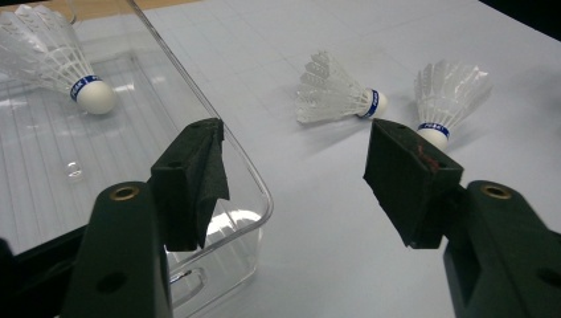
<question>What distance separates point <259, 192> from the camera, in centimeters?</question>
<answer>12.1 centimeters.</answer>
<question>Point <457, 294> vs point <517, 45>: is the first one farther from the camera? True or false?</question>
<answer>False.</answer>
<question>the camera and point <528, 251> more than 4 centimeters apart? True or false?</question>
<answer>True.</answer>
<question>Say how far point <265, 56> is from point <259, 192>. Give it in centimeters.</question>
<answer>22.9 centimeters.</answer>
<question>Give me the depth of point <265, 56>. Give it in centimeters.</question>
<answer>31.1 centimeters.</answer>
